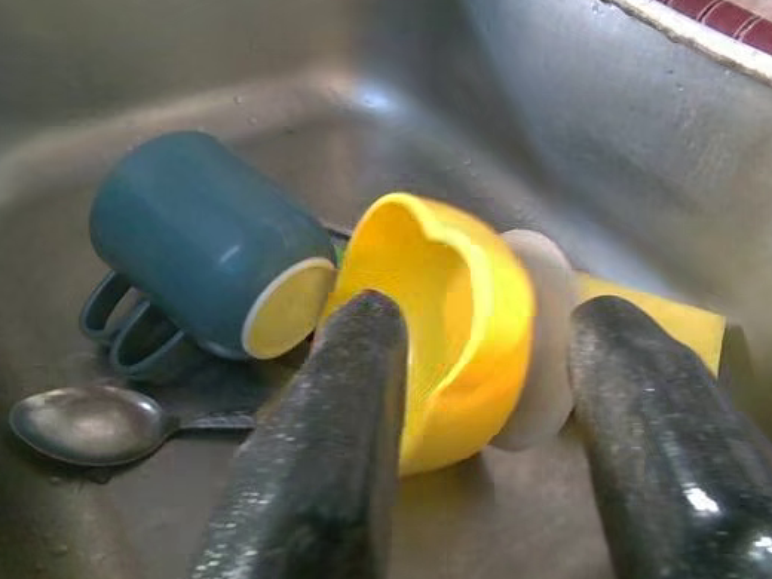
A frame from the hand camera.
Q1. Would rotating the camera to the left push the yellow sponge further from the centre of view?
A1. Yes

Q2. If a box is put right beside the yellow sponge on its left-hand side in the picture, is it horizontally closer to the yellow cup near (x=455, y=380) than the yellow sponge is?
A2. Yes

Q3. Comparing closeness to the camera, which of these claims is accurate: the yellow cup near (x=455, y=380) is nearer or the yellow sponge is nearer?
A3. The yellow cup is nearer

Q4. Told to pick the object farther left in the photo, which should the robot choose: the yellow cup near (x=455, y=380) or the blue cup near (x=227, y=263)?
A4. The blue cup

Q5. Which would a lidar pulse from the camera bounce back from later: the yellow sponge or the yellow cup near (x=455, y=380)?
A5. The yellow sponge

